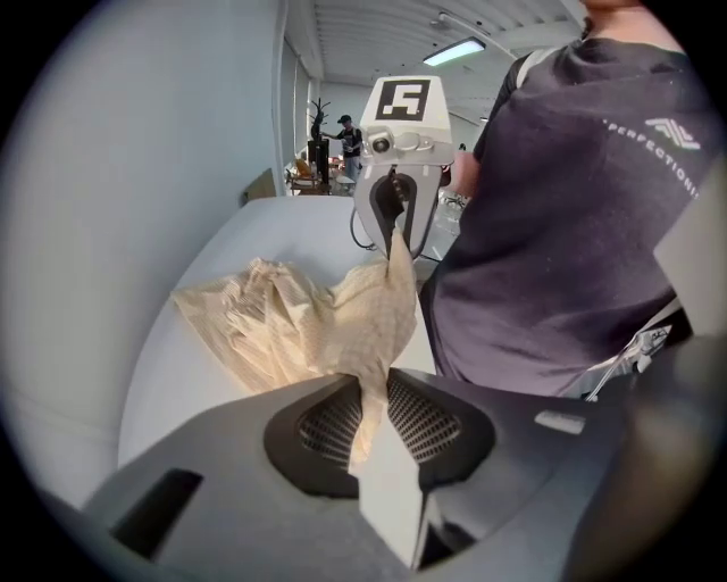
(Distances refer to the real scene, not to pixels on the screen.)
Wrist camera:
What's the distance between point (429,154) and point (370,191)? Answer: Approx. 7.3 cm.
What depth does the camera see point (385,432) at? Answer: Approx. 19.8 cm.
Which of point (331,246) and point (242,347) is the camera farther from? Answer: Point (331,246).
